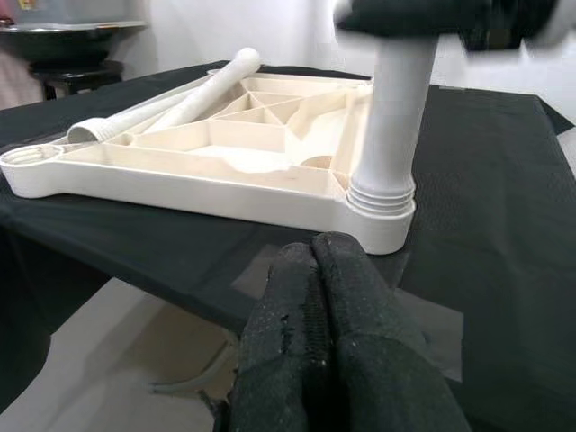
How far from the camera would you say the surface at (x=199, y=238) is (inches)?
10.9
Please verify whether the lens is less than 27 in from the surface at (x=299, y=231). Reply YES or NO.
YES
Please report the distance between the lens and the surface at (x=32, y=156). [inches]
12.7
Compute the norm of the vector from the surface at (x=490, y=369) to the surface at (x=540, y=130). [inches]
19.4
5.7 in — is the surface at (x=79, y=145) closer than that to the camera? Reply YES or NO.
NO
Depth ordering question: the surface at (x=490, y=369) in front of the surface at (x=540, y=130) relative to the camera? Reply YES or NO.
YES
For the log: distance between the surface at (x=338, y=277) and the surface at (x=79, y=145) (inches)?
13.1
